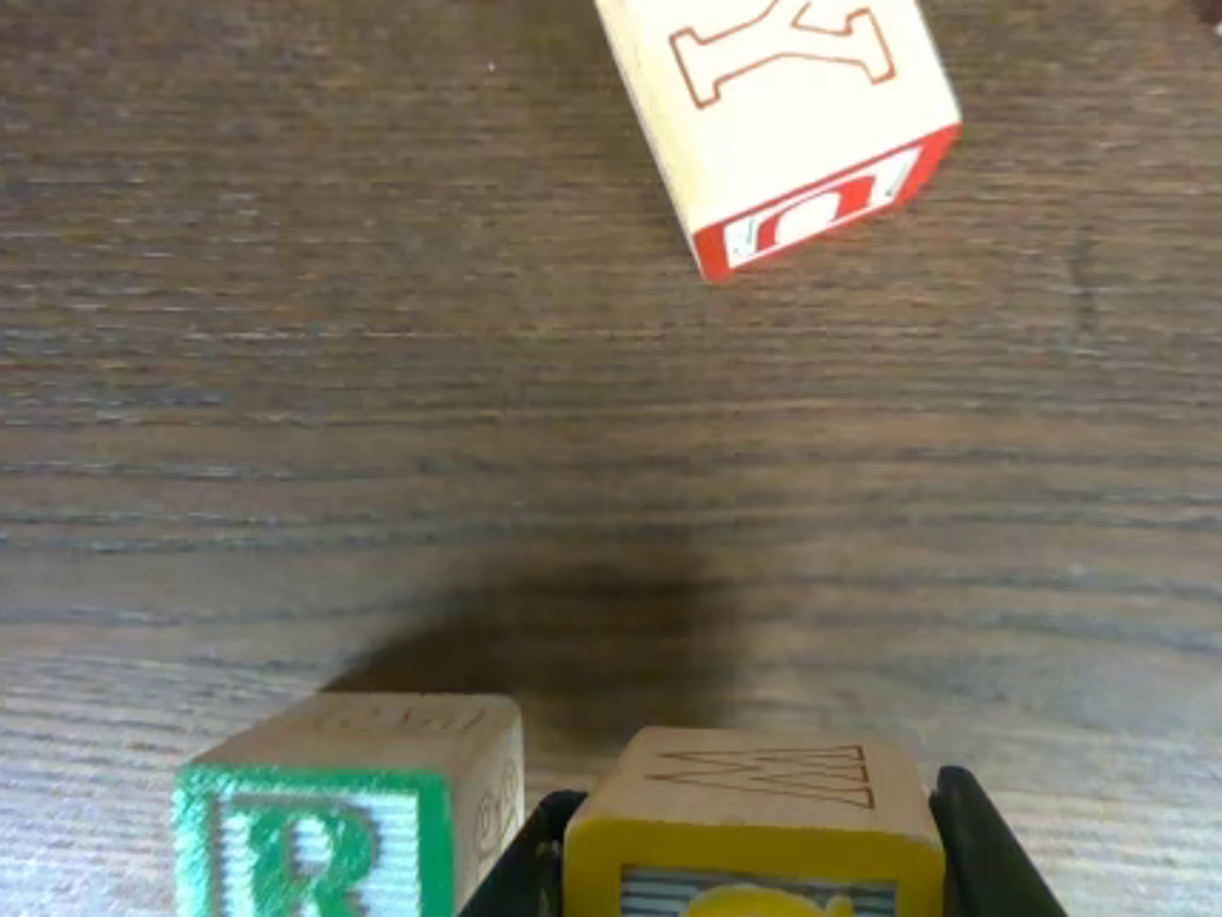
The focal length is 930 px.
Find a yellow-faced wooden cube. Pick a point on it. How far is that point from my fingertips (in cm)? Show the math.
Where the fingertips would meet: at (729, 841), depth ≈ 9.5 cm
Yellow-faced wooden cube: at (750, 838), depth ≈ 7.8 cm
Forward = object depth - fingertip depth = 7.8 - 9.5 = -1.7 cm
Right of the fingertips ≈ 0.2 cm
Down from the fingertips ≈ -0.6 cm
Straight-line distance = √(forward² + right² + down²) = √((-1.7)² + 0.2² + (-0.6)²) = 1.8 cm
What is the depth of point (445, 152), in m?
0.127
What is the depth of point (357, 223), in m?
0.128
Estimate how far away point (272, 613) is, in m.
0.131
